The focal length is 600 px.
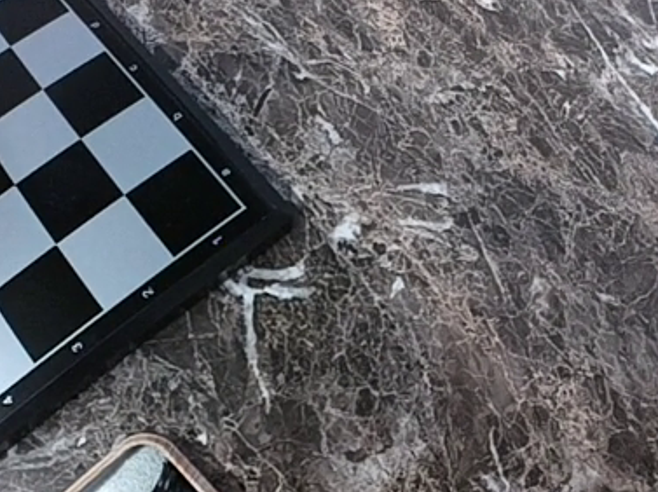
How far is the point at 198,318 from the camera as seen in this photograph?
0.221 meters

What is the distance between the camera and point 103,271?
20.3 cm

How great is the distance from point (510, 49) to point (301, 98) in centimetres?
12.1

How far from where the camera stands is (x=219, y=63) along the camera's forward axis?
0.859 ft

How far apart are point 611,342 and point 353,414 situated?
125 millimetres

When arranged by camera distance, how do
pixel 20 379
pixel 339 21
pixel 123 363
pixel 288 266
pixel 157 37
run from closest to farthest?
pixel 20 379 < pixel 123 363 < pixel 288 266 < pixel 157 37 < pixel 339 21

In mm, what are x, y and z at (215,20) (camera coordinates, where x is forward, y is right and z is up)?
(271, -53, 109)

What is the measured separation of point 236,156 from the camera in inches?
9.05

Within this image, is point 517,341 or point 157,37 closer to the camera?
point 517,341

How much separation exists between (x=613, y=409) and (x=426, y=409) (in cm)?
9.0

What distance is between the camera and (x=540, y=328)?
0.804 ft

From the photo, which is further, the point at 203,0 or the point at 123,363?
the point at 203,0

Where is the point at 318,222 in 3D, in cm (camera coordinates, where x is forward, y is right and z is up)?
(24.3, -0.4, 1.0)

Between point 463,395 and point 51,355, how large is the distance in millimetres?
156

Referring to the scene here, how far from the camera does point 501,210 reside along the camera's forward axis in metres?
0.262

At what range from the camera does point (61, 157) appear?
0.215 m

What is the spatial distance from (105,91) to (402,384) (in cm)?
16.7

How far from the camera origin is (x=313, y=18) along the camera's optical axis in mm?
281

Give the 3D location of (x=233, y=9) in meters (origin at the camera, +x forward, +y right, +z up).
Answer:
(0.274, -0.045, 0.116)

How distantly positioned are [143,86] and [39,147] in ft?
0.162

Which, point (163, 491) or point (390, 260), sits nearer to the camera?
point (163, 491)

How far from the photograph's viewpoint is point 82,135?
220 millimetres

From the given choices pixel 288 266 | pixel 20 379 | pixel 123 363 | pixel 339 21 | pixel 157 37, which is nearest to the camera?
pixel 20 379
